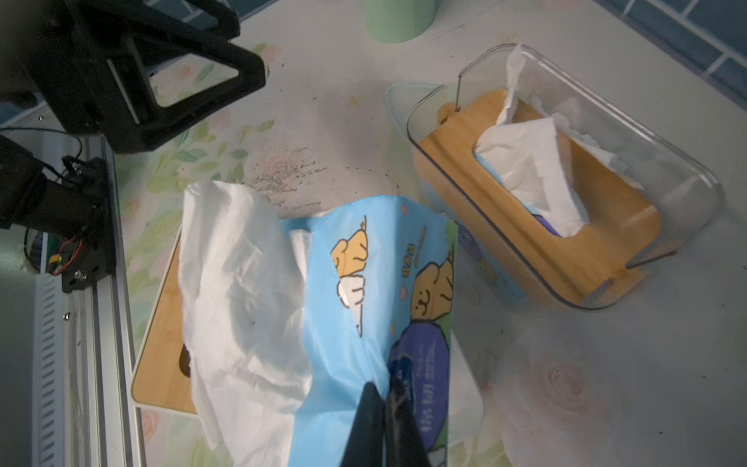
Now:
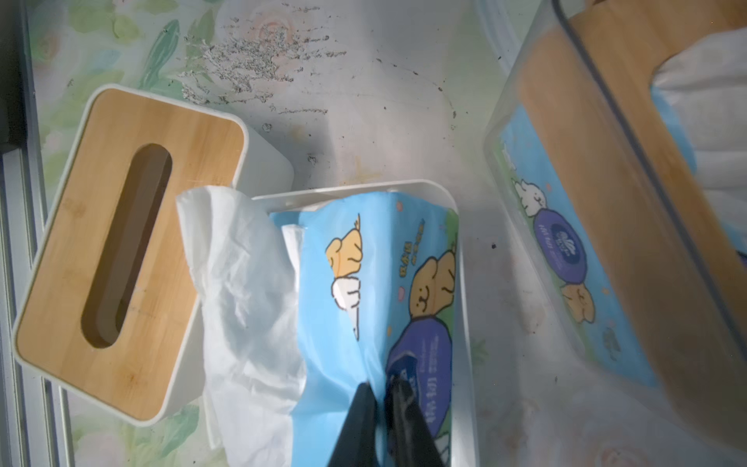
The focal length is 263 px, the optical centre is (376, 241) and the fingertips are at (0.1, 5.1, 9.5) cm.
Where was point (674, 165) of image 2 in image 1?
[492, 183]
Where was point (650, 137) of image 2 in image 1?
[478, 174]
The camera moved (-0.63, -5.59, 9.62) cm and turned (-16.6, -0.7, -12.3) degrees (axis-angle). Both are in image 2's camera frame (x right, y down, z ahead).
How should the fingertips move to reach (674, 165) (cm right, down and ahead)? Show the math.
Match in image 1: (492, 183)
Lens distortion: small
With the camera's turn undone = (492, 183) rotated by (16.6, 0.7, 12.3) degrees = (527, 126)
Parallax in x = 527 − 674 = -147 px
Pixels from centre = 527 − 376 = 151 px
Depth = (focal length × move right − pixels from centre × move ahead) ÷ parallax = (263 × (-0.63) − 151 × 9.62) ÷ (-147) = (-165.69 − 1452.62) ÷ (-147) = -1618.31 ÷ (-147) = 11.0 cm
Right of the camera ≈ 12.5 cm
Down from the camera ≈ -3.0 cm
From the fingertips = (right, down, depth) − fingertips = (12.5, -3.0, 11.0) − (0.1, 5.1, 9.5) = (12.4, -8.1, 1.5) cm
Between the fingers? no
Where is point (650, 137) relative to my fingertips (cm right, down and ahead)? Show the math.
Match in image 1: (478, 174)
Lens distortion: small
With the camera's turn undone = (478, 174) rotated by (16.6, 0.7, 12.3) degrees = (516, 112)
Parallax in x = 516 − 650 = -134 px
Pixels from centre = 516 − 376 = 140 px
Depth = (focal length × move right − pixels from centre × move ahead) ÷ parallax = (263 × (-0.63) − 140 × 9.62) ÷ (-134) = (-165.69 − 1346.8) ÷ (-134) = -1512.49 ÷ (-134) = 11.3 cm
Right of the camera ≈ 11.8 cm
Down from the camera ≈ -4.2 cm
From the fingertips = (right, down, depth) − fingertips = (11.8, -4.2, 11.3) − (0.1, 5.1, 9.5) = (11.7, -9.3, 1.8) cm
Between the fingers? no
